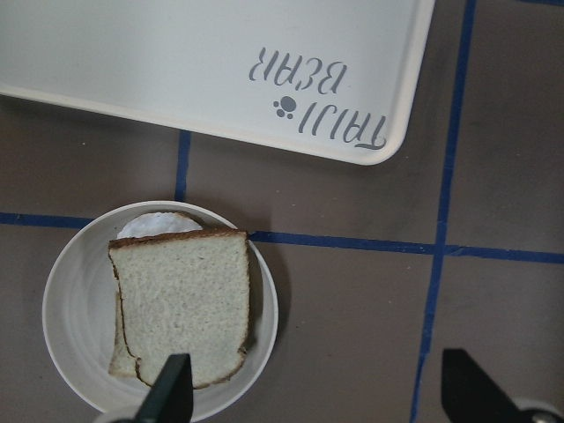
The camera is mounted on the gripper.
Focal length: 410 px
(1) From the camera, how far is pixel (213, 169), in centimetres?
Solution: The depth is 36.9 centimetres.
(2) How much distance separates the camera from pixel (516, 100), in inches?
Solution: About 14.9 inches.
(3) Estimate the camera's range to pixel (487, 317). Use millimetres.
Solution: 396 millimetres from the camera.
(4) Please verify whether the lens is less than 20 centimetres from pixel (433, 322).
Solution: no
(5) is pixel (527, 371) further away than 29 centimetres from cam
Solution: yes
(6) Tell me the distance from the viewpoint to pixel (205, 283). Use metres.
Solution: That's 0.339 metres.
